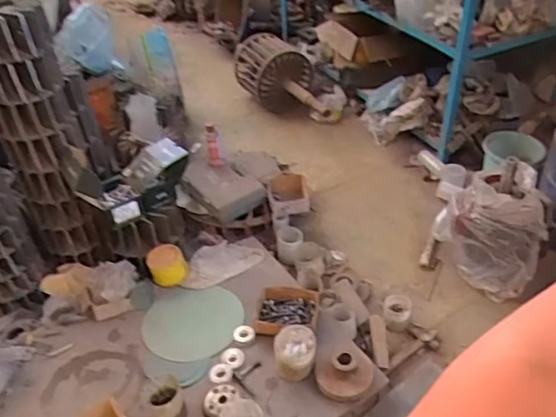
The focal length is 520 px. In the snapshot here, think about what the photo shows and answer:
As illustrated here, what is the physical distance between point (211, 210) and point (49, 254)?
540 millimetres

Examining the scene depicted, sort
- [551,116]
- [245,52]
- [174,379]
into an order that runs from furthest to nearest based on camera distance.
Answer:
[245,52]
[551,116]
[174,379]

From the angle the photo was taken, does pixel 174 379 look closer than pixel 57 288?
Yes

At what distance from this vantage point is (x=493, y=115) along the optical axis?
254.8 centimetres

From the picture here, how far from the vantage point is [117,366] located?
1.54 meters

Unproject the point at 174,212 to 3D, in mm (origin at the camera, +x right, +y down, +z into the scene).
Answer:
(-344, 14, 1849)

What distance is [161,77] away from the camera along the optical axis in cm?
256.2

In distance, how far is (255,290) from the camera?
171.5 cm

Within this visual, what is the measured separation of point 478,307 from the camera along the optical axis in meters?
1.76

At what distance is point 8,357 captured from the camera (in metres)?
1.54

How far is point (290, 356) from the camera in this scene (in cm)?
142.5

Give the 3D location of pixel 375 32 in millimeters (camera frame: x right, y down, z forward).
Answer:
(530, -950, 2783)

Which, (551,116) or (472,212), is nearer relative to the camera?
(472,212)

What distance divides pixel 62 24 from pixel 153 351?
1.72 metres

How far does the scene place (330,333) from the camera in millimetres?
1605

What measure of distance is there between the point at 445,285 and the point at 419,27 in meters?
1.27

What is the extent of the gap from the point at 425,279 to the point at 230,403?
894mm

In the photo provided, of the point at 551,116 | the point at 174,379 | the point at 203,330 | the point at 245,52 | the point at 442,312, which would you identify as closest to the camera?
the point at 174,379

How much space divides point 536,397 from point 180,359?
4.253 ft

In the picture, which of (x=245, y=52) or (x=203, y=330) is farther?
(x=245, y=52)

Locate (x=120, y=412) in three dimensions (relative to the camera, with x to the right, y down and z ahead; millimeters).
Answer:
(-389, 513, 1387)

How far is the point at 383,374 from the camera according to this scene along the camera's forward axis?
1487mm

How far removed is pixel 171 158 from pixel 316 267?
602 millimetres
